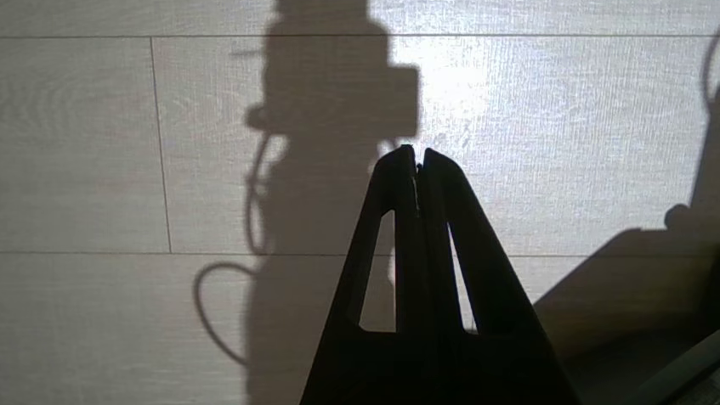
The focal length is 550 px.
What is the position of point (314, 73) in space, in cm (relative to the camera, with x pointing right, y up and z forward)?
(-3.8, 11.1, 47.7)

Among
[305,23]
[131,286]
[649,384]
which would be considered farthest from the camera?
[131,286]

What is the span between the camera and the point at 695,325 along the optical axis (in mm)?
523

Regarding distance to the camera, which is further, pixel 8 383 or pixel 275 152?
pixel 8 383

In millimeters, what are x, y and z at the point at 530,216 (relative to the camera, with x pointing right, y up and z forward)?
(154, -12, 503)

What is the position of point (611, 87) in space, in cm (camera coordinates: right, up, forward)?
(21.5, 9.9, 47.0)

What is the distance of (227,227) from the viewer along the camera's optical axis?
51.6cm

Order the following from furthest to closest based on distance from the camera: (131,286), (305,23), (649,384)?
1. (131,286)
2. (305,23)
3. (649,384)

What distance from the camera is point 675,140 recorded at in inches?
18.91

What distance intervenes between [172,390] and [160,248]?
0.153 m

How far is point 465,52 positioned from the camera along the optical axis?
46.8cm

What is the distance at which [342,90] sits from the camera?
480mm

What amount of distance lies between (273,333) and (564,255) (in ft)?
0.931

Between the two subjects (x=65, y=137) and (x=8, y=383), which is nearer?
(x=65, y=137)

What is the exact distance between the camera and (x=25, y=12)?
472 mm

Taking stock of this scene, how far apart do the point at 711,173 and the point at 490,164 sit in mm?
195

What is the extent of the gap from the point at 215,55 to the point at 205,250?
0.582 ft

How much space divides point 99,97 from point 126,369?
0.270m

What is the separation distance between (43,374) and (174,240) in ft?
0.681

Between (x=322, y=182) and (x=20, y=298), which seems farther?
(x=20, y=298)

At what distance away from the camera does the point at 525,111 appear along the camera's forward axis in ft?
1.572

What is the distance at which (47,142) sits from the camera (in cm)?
50.2

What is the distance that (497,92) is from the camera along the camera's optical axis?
0.476m
